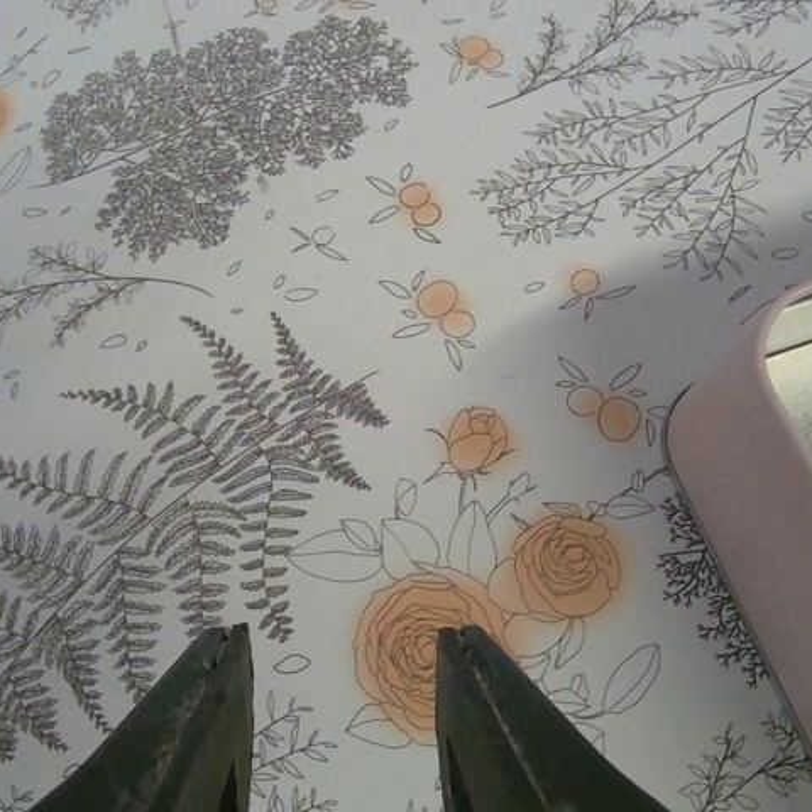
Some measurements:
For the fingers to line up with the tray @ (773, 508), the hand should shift 8.9 centimetres to the right.
